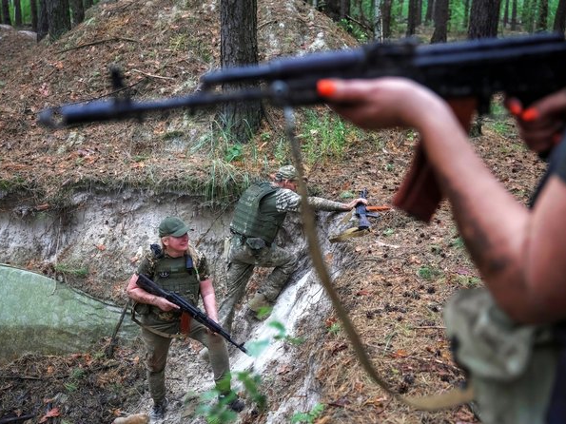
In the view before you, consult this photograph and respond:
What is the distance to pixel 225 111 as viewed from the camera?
9.91m

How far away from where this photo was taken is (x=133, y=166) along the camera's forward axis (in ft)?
31.2

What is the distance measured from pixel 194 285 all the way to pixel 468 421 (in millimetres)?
4038

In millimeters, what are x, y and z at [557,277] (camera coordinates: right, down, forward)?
(630, 149, 1287)

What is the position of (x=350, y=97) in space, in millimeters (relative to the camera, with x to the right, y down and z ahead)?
(195, -331, 1610)

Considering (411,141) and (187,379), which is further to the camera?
(411,141)

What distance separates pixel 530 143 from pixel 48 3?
1608 cm

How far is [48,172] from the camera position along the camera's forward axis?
9679 millimetres

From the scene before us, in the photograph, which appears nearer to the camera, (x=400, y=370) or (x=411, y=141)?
(x=400, y=370)

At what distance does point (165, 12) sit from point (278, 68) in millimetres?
11968

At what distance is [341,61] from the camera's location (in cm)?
174

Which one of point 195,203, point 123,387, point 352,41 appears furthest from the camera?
point 352,41

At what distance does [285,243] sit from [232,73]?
22.8 ft

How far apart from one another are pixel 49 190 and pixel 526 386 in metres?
9.27

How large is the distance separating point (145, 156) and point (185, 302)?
4.32m

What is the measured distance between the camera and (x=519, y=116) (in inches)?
71.4

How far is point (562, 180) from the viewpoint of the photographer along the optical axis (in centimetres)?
130

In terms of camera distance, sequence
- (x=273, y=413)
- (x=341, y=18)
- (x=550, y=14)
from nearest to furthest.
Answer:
(x=273, y=413) < (x=341, y=18) < (x=550, y=14)

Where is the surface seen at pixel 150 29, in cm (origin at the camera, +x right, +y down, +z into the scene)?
(-296, -407, 1242)

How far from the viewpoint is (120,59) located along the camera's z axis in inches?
468

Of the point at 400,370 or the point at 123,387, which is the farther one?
the point at 123,387

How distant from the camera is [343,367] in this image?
443 cm

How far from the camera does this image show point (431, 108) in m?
1.53
